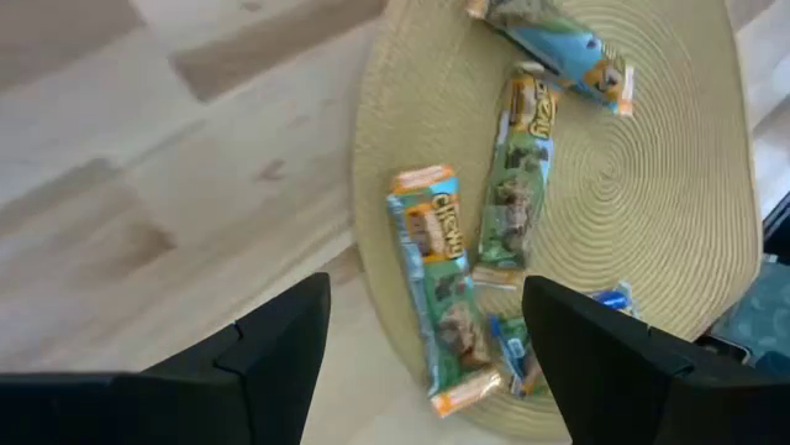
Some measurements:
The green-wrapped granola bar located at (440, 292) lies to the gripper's right.
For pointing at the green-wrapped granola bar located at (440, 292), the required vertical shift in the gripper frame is down.
